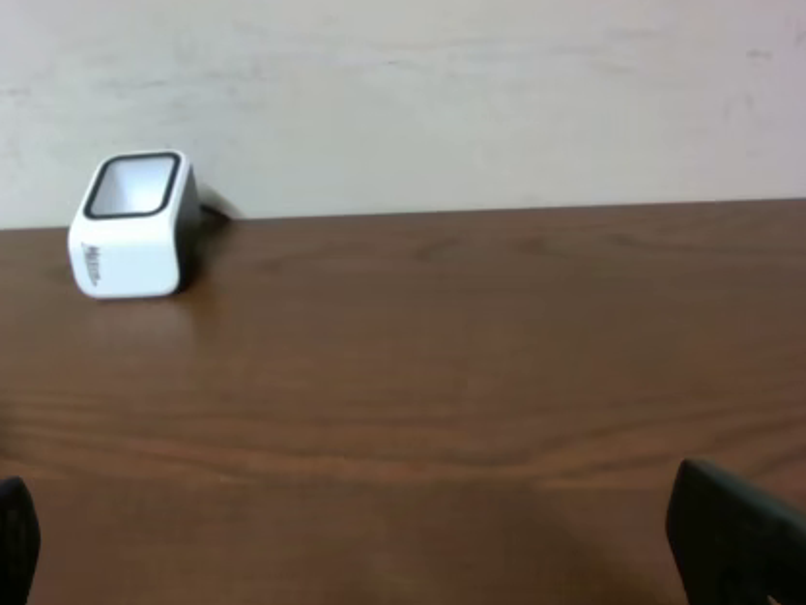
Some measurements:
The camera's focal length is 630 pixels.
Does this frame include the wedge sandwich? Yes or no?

no

